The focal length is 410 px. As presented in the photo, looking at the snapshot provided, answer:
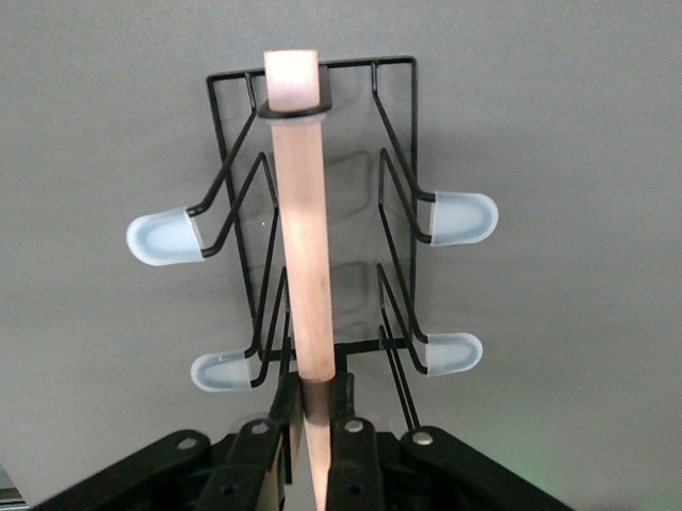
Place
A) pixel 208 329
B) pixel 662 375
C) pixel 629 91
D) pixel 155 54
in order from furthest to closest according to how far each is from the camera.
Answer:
pixel 662 375, pixel 208 329, pixel 629 91, pixel 155 54

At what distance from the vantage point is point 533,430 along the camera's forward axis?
0.416 metres

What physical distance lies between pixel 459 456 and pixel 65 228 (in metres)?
0.313

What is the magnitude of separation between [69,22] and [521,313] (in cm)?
38.3

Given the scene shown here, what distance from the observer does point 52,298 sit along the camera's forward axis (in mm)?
322

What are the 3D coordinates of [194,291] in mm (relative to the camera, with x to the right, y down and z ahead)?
(-119, 25, 327)

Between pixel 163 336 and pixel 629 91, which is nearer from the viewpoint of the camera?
pixel 629 91

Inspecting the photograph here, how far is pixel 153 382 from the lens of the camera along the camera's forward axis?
0.363m

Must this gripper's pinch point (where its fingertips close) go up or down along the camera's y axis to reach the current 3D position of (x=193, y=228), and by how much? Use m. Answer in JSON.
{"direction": "up", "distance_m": 0.072}

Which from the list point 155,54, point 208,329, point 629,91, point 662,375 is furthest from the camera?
point 662,375

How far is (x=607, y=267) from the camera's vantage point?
338 millimetres

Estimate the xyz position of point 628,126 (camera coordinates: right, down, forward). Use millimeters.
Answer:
(200, -95, 289)

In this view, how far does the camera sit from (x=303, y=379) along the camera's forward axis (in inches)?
5.85

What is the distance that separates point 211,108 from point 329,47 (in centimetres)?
8.6

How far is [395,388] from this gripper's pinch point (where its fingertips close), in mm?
229

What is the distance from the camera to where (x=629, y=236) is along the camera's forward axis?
0.327m

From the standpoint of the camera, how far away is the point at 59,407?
369 millimetres

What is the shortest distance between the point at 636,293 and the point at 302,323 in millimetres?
341

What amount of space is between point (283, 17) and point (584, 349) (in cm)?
36.5

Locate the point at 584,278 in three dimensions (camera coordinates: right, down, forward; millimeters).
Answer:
(199, 15, 341)

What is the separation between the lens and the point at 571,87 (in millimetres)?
276

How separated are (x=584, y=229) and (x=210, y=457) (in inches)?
12.47

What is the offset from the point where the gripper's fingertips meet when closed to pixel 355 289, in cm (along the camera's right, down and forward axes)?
(1.9, -3.9, 16.9)

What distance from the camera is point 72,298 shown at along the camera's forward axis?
323 millimetres

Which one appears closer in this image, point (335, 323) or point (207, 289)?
point (207, 289)

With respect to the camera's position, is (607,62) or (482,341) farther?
(482,341)

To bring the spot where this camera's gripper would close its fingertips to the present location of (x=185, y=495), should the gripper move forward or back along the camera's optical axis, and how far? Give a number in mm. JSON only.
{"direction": "back", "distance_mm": 57}
